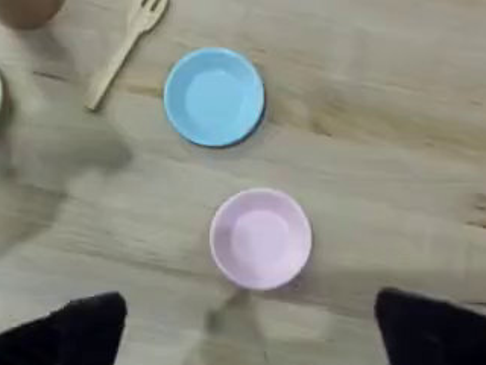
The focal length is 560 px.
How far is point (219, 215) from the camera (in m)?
0.430
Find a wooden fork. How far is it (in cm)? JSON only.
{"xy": [104, 79], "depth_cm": 44.5}
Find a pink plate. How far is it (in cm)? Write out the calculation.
Position in the image: (261, 225)
Endpoints: (210, 239), (312, 239)
Span in the image = 312 - 210 = 102 px
Real span ~ 7.8 cm
Depth = focal length * real span / span in the image = 560 * 7.8 / 102 = 42.8 cm
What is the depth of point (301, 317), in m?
0.435
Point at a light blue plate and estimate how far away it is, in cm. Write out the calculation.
Position in the image: (214, 84)
Endpoints: (164, 97), (263, 97)
Span in the image = 263 - 164 = 99 px
Real span ~ 7.7 cm
Depth = focal length * real span / span in the image = 560 * 7.7 / 99 = 43.6 cm
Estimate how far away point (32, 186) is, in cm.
44.6
